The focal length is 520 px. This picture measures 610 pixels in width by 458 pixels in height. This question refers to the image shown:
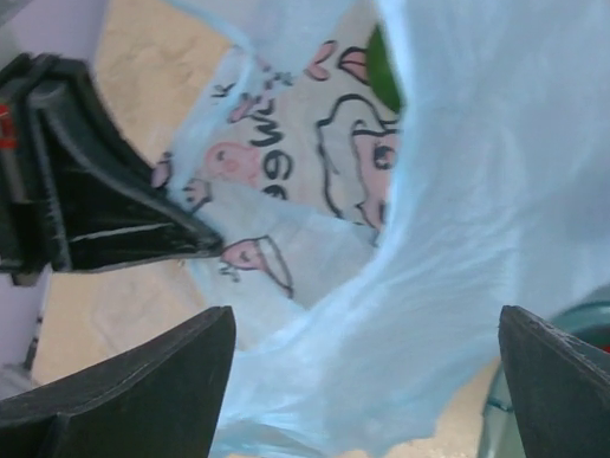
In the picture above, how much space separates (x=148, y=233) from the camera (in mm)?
290

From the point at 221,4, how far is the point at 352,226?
0.162 metres

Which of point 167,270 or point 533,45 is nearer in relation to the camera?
point 533,45

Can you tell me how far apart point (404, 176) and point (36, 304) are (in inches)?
30.39

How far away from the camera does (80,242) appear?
284mm

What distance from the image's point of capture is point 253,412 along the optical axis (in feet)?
0.621

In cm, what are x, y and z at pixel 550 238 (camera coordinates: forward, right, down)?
(22.0, 11.1, 0.4)

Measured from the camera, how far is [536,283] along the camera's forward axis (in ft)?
0.729

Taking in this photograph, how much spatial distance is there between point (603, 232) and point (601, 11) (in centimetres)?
10.3

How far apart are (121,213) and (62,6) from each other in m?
0.654

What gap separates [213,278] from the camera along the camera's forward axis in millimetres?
308

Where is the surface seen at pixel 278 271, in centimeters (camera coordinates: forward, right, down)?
(31.2, -1.5, 2.5)

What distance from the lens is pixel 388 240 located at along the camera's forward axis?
8.34 inches

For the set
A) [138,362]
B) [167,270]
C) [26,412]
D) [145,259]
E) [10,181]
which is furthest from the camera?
[167,270]

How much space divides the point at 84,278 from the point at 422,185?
61.5 centimetres

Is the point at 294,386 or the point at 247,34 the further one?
the point at 247,34

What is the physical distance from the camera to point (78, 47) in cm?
81.9

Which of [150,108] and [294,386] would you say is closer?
[294,386]

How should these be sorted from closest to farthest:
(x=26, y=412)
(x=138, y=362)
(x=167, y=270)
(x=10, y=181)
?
(x=26, y=412) < (x=138, y=362) < (x=10, y=181) < (x=167, y=270)

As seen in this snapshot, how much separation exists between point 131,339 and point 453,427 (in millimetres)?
407

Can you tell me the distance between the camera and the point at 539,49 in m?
0.215

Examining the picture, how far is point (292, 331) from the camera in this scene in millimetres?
207

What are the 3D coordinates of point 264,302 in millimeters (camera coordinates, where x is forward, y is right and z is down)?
(301, -22, 42)
